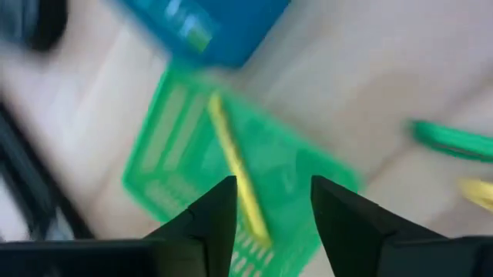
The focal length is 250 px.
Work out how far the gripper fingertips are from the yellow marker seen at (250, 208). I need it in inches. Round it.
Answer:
5
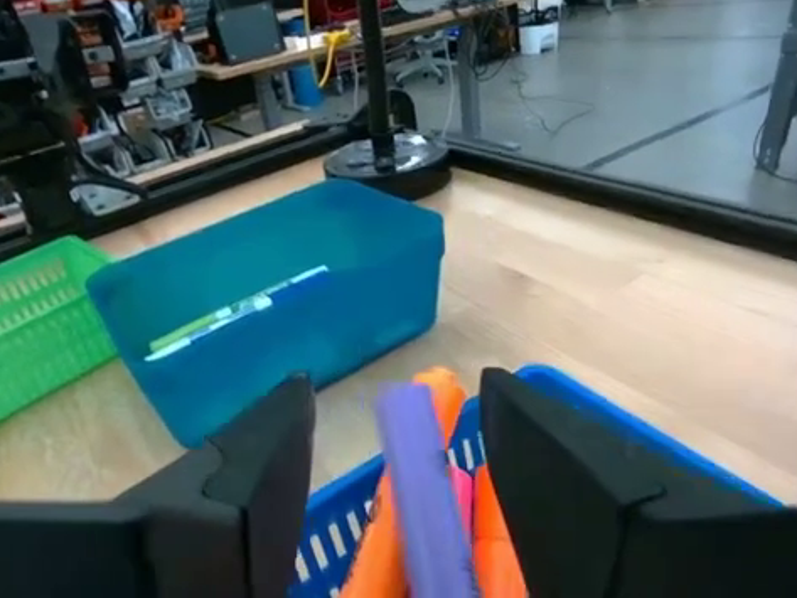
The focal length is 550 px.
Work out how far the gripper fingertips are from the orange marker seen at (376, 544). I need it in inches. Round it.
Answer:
3
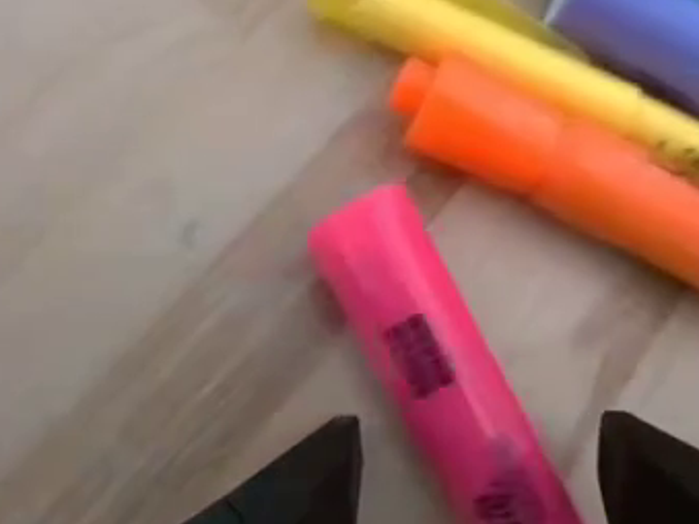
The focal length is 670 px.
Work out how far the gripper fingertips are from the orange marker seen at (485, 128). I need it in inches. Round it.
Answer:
2
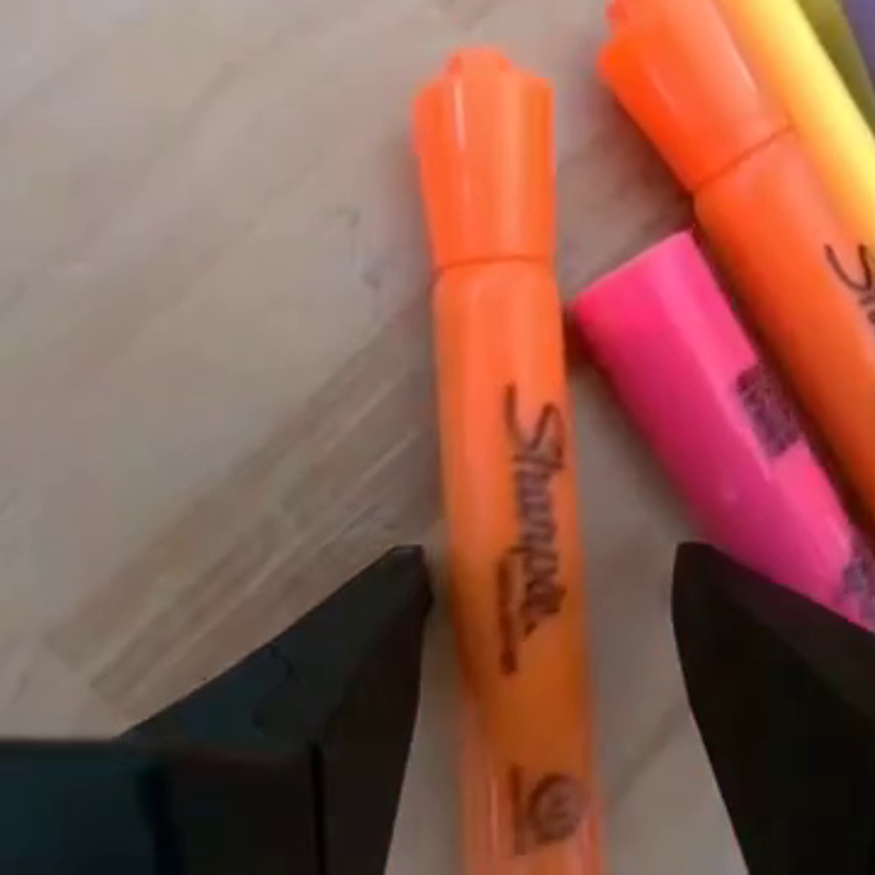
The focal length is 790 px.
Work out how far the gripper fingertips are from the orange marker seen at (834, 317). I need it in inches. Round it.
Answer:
2
